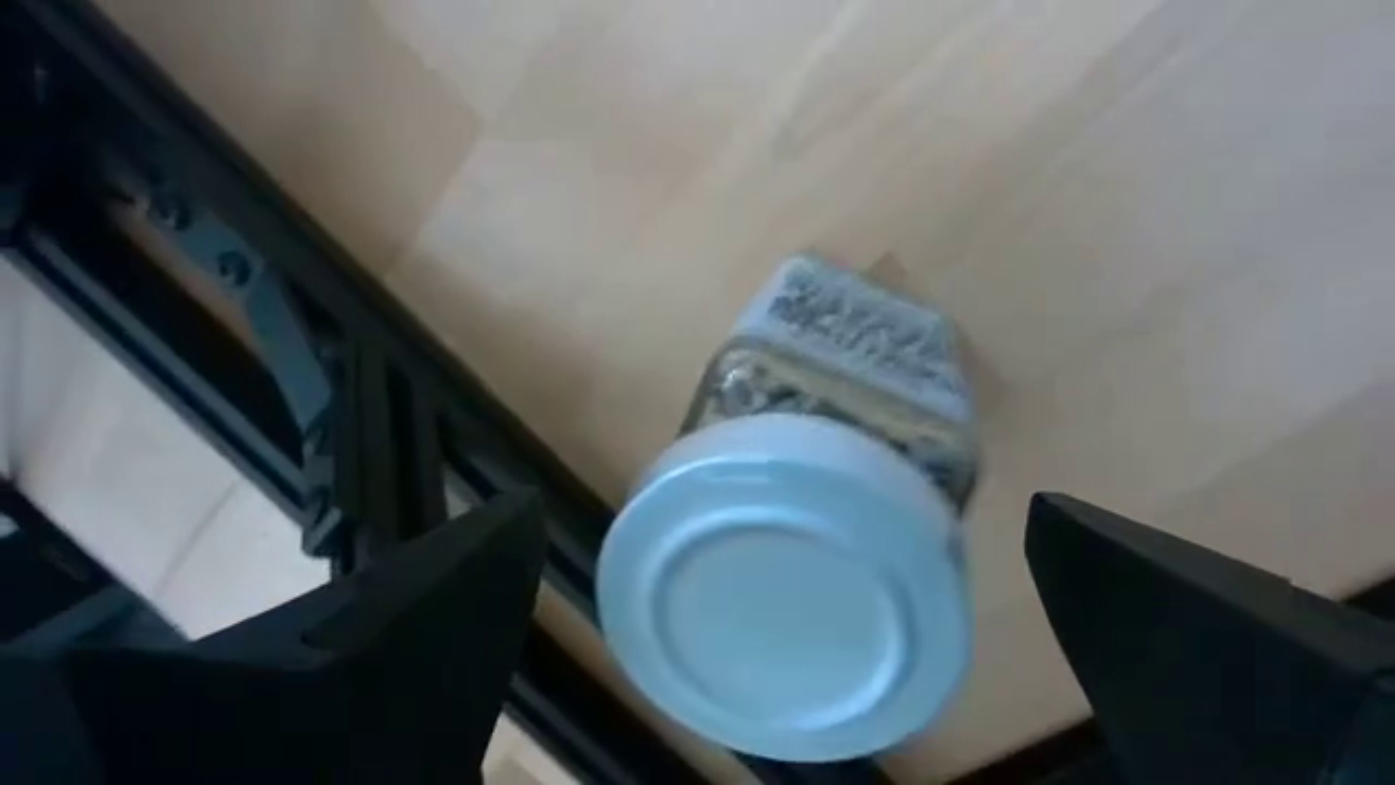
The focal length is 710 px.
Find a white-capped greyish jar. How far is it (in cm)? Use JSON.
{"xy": [781, 581], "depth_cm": 8.2}
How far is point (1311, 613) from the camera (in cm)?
6.6
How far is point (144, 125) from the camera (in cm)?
18.3
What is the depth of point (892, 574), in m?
0.079
